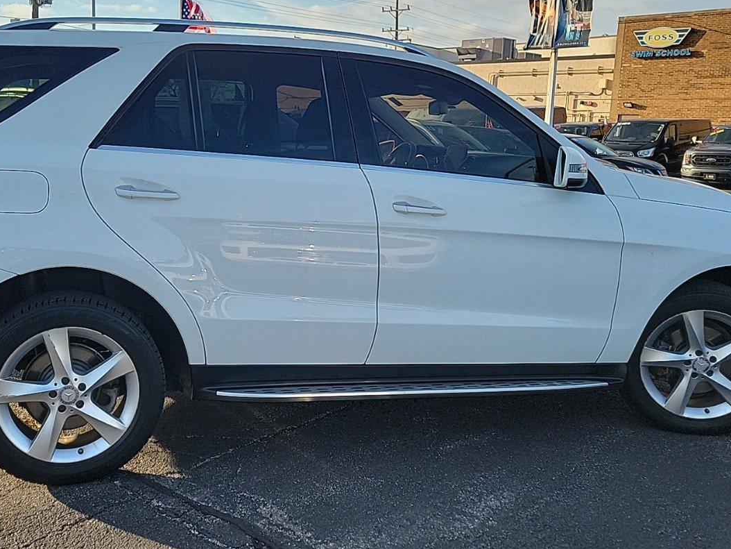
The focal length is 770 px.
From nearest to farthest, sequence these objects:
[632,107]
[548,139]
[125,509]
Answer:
[125,509] < [548,139] < [632,107]

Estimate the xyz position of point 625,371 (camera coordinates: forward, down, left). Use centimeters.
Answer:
(399, 48, -128)

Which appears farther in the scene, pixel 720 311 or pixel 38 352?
pixel 720 311

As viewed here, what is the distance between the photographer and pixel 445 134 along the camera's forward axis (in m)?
3.73

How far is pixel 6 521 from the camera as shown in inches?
113

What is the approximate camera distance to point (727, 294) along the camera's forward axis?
4058mm

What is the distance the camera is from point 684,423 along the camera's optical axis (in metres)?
4.15

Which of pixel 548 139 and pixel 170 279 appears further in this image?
pixel 548 139

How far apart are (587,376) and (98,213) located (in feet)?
8.02

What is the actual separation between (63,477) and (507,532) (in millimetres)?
1797

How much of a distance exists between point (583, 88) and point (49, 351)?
4746cm

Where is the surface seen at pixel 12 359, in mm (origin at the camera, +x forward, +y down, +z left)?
(2964, 338, 1402)

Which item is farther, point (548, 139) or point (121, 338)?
point (548, 139)

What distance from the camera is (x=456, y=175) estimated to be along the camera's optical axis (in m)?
3.58

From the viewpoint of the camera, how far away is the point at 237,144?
3295mm

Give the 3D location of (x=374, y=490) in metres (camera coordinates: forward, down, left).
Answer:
(3.34, 0.92, -0.03)

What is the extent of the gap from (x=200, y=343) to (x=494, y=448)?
1.57m

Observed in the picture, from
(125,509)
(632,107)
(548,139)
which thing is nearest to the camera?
(125,509)

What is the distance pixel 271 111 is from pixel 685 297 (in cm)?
226

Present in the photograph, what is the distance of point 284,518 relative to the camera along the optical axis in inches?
120

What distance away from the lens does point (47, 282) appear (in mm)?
3114

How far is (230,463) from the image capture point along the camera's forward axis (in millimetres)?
3509

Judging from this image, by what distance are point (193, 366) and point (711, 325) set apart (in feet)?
8.67
